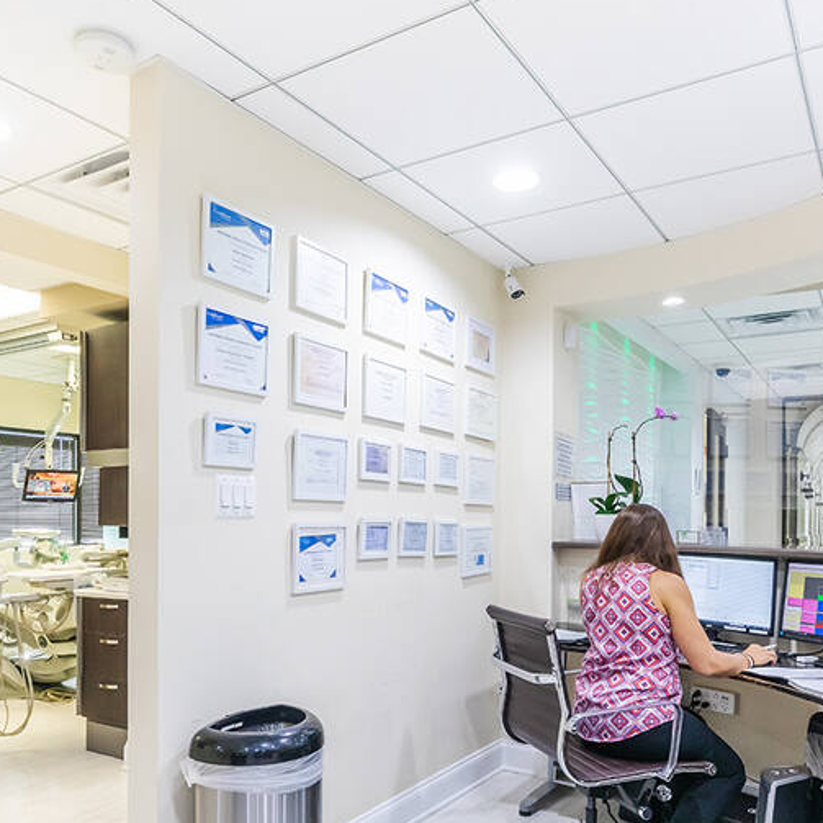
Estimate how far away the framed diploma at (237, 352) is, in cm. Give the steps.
Endpoints: (232, 313), (232, 393)
Actual span ≈ 23.9 cm
Span in the image = 393 − 313 = 80 px
Focal length ≈ 780 px
Depth = focal length × actual span / span in the image = 780 × 23.9 / 80 = 233.0 cm
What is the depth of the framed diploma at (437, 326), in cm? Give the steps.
Endpoints: (440, 302), (439, 360)
Actual span ≈ 24.8 cm
Span in the image = √((440 − 439)² + (360 − 302)²) = 58 px
Depth = focal length × actual span / span in the image = 780 × 24.8 / 58 = 333.5 cm
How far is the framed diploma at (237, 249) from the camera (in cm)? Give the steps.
Endpoints: (205, 200), (266, 299)
Actual span ≈ 35.8 cm
Span in the image = √((266 − 205)² + (299 − 200)²) = 116 px
Depth = focal length × actual span / span in the image = 780 × 35.8 / 116 = 240.7 cm
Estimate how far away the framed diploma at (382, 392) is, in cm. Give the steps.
Endpoints: (385, 361), (385, 423)
Actual span ≈ 24.2 cm
Span in the image = 423 − 361 = 62 px
Depth = focal length × actual span / span in the image = 780 × 24.2 / 62 = 304.5 cm
